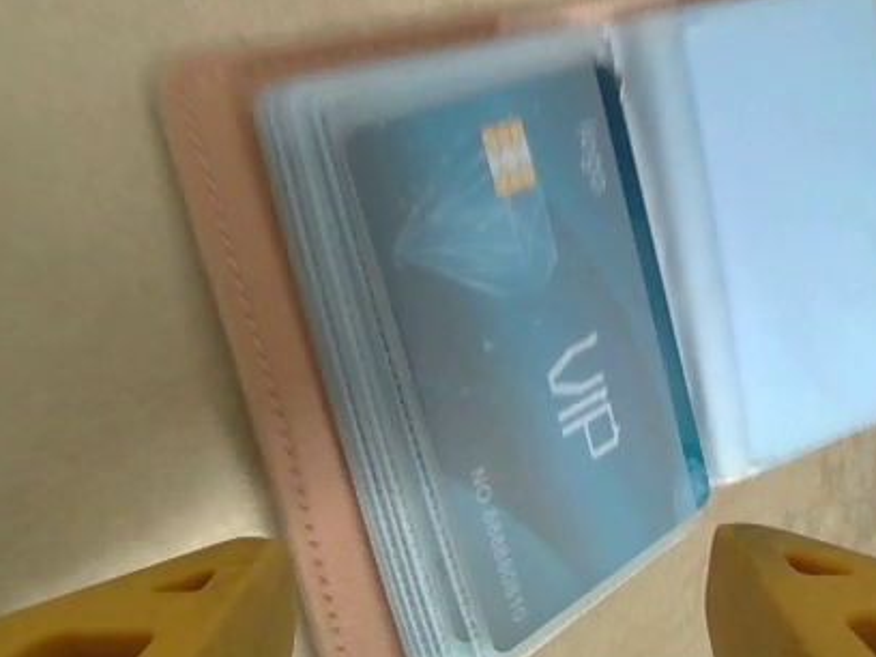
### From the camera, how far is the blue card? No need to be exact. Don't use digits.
five inches

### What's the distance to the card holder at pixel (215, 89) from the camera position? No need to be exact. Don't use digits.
five inches

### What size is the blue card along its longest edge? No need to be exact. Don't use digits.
three inches

